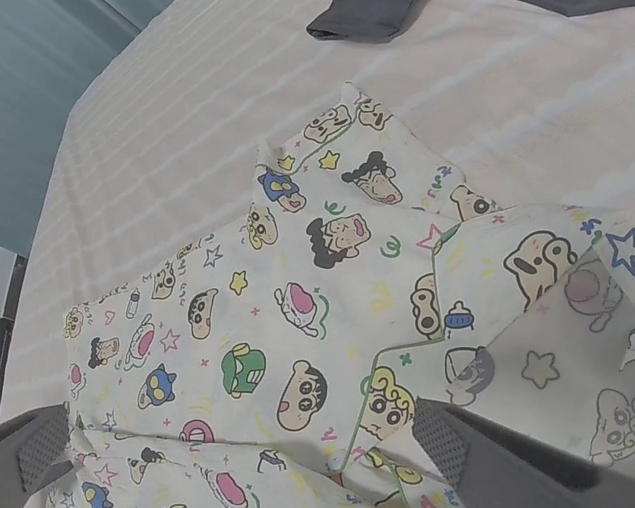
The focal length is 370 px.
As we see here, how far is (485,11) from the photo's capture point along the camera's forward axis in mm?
320

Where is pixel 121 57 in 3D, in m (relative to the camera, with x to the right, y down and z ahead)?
(-0.598, -0.624, 0.950)

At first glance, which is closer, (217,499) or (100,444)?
(217,499)

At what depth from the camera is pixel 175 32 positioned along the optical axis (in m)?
0.763

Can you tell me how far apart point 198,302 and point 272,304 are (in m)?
0.092

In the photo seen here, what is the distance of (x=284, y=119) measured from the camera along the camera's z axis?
0.414m

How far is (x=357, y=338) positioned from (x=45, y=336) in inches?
22.64

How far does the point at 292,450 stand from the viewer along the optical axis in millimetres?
256

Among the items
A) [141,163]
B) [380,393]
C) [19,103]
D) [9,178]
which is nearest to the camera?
[380,393]

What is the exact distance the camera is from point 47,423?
0.069m

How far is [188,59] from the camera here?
64.4 cm

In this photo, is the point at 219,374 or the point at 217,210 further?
the point at 217,210

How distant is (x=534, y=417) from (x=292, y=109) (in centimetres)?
37.2

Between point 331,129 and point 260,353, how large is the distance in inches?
8.85

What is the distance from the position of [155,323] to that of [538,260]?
37.2 cm

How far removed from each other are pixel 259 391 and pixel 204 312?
4.25 inches

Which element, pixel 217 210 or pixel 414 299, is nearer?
pixel 414 299

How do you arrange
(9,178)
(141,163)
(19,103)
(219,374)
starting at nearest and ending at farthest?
(219,374) < (141,163) < (19,103) < (9,178)

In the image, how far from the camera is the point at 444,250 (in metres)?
0.248

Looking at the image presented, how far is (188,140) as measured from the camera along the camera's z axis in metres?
0.511

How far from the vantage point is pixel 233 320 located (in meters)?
0.333

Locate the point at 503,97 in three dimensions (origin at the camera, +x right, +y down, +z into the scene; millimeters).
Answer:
(159, -124, 282)

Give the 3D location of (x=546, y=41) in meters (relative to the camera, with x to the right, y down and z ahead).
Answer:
(0.209, -0.176, 0.275)
